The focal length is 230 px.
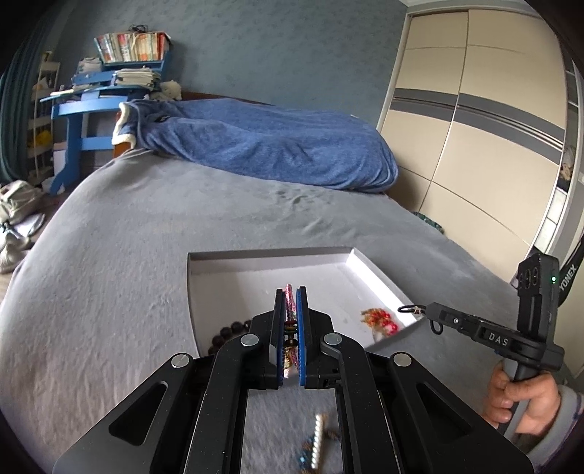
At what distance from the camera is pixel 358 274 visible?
398 mm

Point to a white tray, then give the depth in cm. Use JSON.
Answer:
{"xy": [361, 263], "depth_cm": 39.7}

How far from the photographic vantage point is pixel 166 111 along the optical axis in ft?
2.862

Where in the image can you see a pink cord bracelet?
(289,314)

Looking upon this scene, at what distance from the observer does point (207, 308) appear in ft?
0.825

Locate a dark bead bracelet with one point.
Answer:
[226, 334]

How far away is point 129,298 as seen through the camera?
0.218 m

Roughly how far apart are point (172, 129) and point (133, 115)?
19.7 centimetres

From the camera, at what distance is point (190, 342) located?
0.671 ft

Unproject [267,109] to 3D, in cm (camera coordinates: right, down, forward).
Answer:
(-13.5, -72.4, 107.7)

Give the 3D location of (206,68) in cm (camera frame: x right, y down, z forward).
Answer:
(-62.7, -126.5, 119.0)

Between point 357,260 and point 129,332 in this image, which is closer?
point 129,332

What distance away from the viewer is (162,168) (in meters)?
0.662

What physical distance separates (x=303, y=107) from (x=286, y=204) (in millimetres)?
1381

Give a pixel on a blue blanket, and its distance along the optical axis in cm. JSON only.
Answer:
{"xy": [262, 146], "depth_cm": 90.5}

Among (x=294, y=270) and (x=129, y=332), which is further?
(x=294, y=270)

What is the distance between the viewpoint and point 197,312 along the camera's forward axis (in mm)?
238

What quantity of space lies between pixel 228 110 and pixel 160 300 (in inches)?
42.78

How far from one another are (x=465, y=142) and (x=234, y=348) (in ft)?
5.666

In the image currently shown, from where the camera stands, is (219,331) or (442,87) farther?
(442,87)

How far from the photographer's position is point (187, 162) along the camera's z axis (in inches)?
31.96
